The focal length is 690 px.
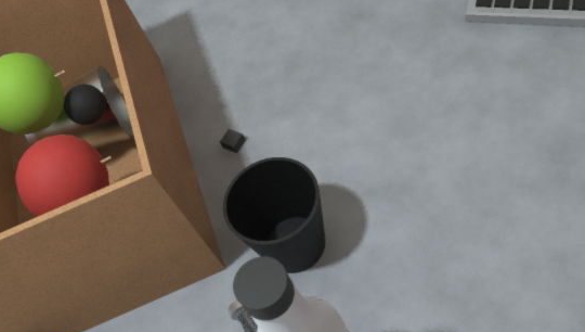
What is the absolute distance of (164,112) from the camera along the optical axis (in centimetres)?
68.3

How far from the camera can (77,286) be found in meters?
0.589

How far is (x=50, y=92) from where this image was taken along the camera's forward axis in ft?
2.078

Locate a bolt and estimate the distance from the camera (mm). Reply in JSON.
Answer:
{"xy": [244, 320], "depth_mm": 597}

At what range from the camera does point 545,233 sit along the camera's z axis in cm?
58.9

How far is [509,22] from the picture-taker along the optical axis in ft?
2.356

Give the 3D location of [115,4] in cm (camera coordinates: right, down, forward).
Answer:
(-17.2, -15.6, 67.0)

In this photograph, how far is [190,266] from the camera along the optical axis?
24.51 inches

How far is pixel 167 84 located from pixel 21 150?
7.19 inches

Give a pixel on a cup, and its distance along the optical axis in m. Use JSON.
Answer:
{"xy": [277, 212], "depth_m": 0.645}

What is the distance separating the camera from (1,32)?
28.32 inches

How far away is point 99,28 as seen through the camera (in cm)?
75.5

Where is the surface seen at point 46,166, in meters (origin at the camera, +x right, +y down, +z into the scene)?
(-0.205, 0.000, 0.577)
